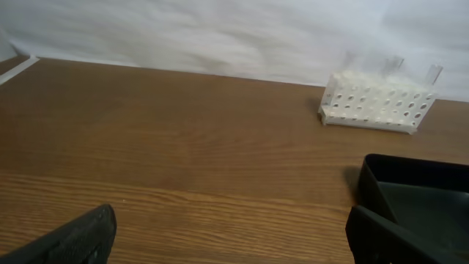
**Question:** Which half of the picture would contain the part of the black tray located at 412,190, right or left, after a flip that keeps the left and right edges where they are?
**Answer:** right

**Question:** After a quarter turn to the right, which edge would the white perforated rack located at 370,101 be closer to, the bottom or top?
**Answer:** bottom

